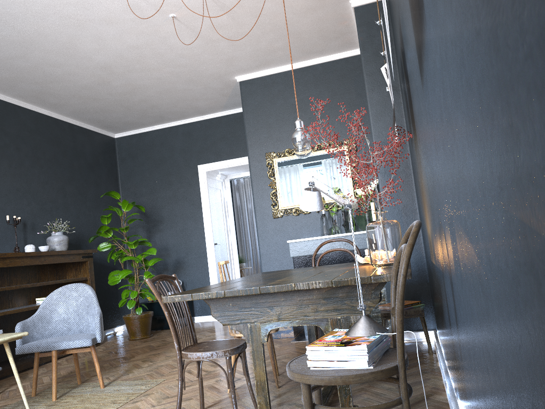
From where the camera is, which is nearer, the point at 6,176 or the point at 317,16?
the point at 317,16

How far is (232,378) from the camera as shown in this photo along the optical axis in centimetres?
243

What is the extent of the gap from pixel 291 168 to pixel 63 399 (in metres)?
3.24

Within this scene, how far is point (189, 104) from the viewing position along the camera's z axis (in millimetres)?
6431

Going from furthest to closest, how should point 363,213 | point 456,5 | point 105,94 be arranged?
point 105,94 → point 363,213 → point 456,5

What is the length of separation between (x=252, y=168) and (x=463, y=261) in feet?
14.8

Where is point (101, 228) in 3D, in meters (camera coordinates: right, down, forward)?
(-2.12, 0.20, 5.88)

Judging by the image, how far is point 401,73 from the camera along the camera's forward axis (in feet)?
11.8

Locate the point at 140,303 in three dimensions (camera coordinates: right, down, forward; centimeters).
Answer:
(-186, 128, 662)

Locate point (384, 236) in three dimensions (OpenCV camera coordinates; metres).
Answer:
(0.57, 0.13, 2.40)

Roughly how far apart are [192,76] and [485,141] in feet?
17.0

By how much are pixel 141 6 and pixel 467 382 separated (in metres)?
3.67

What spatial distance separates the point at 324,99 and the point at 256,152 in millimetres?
981

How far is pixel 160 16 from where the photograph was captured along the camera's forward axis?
13.4ft

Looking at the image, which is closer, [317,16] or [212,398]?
[212,398]

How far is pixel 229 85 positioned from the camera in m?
5.90

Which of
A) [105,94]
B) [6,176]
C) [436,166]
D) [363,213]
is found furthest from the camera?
[105,94]

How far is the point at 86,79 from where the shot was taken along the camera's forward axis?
17.0 ft

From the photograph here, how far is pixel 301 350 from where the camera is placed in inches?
161

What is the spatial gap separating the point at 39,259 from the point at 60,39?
226 cm

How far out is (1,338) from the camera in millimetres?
2878

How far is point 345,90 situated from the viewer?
209 inches

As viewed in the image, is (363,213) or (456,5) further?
(363,213)
